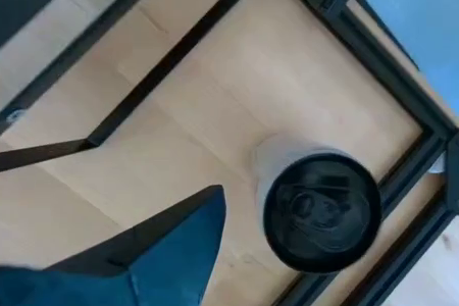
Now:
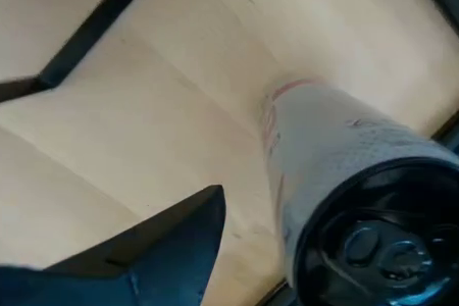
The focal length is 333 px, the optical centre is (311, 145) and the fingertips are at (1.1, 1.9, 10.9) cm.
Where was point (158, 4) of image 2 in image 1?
[176, 86]
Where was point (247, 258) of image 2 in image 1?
[239, 286]
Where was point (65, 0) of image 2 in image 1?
[110, 90]
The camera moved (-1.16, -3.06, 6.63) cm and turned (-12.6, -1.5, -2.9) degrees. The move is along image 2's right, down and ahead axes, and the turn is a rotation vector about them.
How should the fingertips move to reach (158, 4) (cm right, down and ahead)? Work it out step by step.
Same point in image 1: (176, 86)
Lens distortion: small
Without the rotation = (176, 86) rotated by (12.6, 1.5, 2.9) degrees = (182, 0)
Shift in x = 182 − 158 = 24 px
Pixels from centre = 182 − 311 = -129 px
Depth = (focal length × move right − pixels from centre × move ahead) ÷ shift = (333 × (-1.16) − (-129) × 6.63) ÷ 24 = (-386.28 − (-855.27)) ÷ 24 = 468.99 ÷ 24 = 19.5 cm
Right of the camera = (x − centre x) × depth ÷ focal length = (158 − 311) × 19.5 ÷ 333 = -9.0 cm
Down from the camera = (y − centre y) × depth ÷ focal length = (4 − 145) × 19.5 ÷ 333 = -8.3 cm
From the fingertips = (right, down, depth) − fingertips = (-9.0, -8.3, 19.5) − (1.1, 1.9, 10.9) = (-10.1, -10.2, 8.6) cm
Would closing now pinch that exact spot? no
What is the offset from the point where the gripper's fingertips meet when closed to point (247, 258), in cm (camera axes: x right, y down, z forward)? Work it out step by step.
Same point in image 1: (239, 286)
Lens distortion: small
Without the rotation = (239, 286) rotated by (12.6, 1.5, 2.9) degrees = (248, 202)
Shift in y = 202 − 258 = -56 px
Pixels from centre = 202 − 145 = 57 px
Depth = (focal length × move down − pixels from centre × move ahead) ÷ shift = (333 × (-3.06) − 57 × 6.63) ÷ (-56) = (-1018.98 − 377.91) ÷ (-56) = -1396.89 ÷ (-56) = 24.9 cm
Right of the camera = (x − centre x) × depth ÷ focal length = (247 − 311) × 24.9 ÷ 333 = -4.8 cm
Down from the camera = (y − centre y) × depth ÷ focal length = (258 − 145) × 24.9 ÷ 333 = 8.4 cm
From the fingertips = (right, down, depth) − fingertips = (-4.8, 8.4, 24.9) − (1.1, 1.9, 10.9) = (-5.9, 6.5, 14.0) cm
Would closing now pinch that exact spot? no
